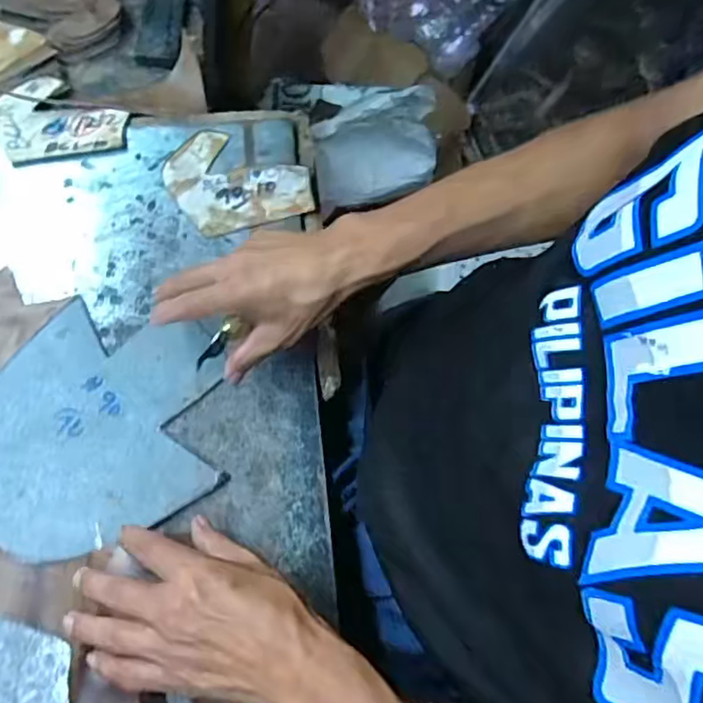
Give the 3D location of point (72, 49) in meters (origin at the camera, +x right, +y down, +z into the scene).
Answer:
(-0.329, -0.356, 0.617)

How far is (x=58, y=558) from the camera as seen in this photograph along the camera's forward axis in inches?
16.80

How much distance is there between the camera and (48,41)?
0.59 m

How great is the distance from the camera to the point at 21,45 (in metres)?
0.58

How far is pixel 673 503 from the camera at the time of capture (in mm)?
247

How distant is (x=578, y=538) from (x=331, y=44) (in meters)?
1.66

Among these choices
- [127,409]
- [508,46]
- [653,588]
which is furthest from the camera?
[508,46]

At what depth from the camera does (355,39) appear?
164.4 centimetres

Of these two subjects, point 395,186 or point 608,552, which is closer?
point 608,552

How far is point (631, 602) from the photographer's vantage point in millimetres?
247

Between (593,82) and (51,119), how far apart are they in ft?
5.11

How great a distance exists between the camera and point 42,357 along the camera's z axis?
476mm

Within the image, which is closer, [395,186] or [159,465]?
[159,465]

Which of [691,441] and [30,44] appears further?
[30,44]

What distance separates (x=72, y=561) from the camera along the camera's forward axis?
0.43 m

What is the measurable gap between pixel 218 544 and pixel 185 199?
0.33m

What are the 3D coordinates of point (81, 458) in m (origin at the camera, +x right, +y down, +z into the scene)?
(-0.218, 0.085, 0.455)

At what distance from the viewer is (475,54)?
1650mm

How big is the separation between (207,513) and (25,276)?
0.27 metres

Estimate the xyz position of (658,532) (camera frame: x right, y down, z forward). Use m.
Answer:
(0.110, 0.065, 0.247)

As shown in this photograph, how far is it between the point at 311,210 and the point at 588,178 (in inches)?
10.12

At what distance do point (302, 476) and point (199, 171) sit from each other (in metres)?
0.31

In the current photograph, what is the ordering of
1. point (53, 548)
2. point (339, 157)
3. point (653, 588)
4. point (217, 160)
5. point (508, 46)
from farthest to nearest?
1. point (508, 46)
2. point (339, 157)
3. point (217, 160)
4. point (53, 548)
5. point (653, 588)
